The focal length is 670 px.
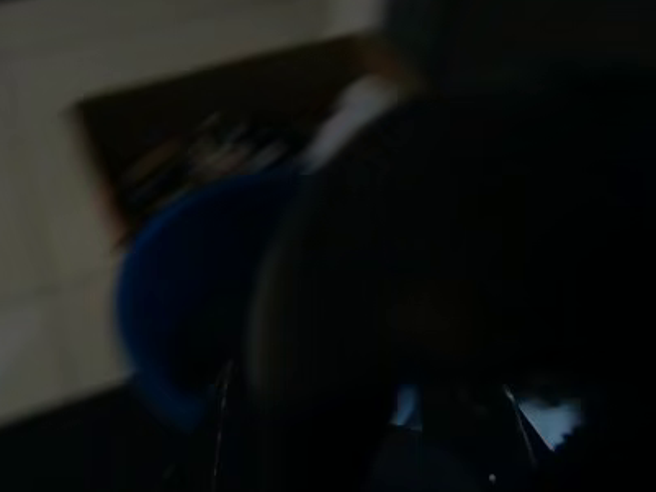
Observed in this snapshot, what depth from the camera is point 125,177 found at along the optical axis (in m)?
0.933

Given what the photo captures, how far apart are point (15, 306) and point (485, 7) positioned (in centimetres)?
74.1

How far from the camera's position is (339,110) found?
1.038 metres

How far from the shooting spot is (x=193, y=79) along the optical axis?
0.893 metres

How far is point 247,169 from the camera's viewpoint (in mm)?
914

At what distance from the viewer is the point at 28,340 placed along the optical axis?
82.6cm

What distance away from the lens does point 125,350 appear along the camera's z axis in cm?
53.1

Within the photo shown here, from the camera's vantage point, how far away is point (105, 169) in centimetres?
91.4

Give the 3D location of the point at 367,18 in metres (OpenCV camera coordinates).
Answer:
(0.056, -0.329, 0.972)

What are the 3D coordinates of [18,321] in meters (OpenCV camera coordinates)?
(-0.401, 0.098, 0.840)

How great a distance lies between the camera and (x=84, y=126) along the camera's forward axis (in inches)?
33.23

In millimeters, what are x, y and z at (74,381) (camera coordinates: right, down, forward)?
(-313, 168, 801)

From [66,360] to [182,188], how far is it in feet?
0.880

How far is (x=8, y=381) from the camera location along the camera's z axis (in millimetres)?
795
